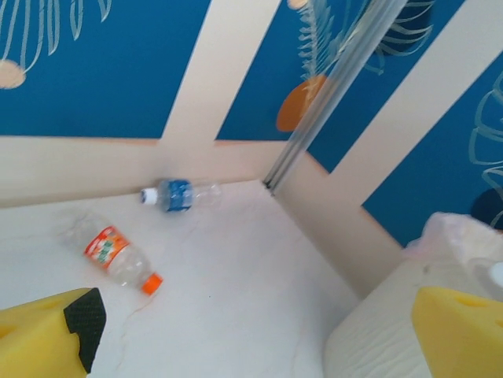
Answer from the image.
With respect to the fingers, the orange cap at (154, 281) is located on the left.
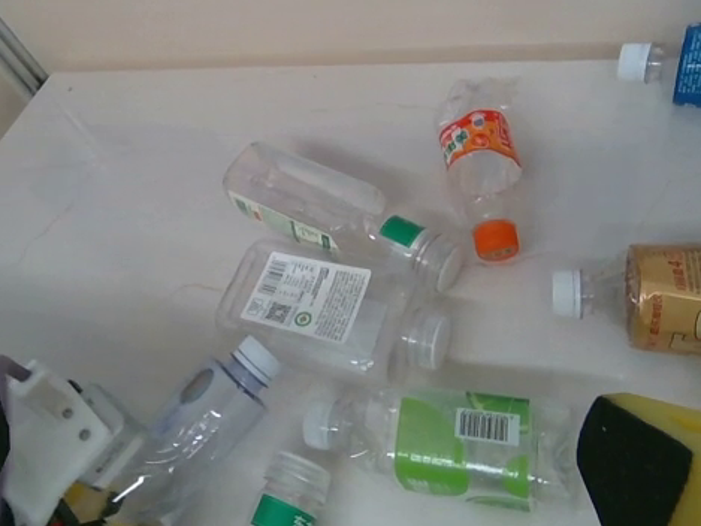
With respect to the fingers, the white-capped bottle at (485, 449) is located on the right.
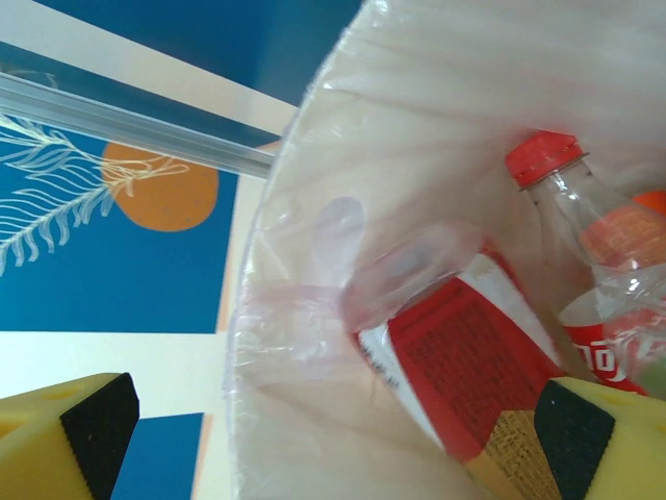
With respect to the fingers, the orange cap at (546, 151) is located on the right.
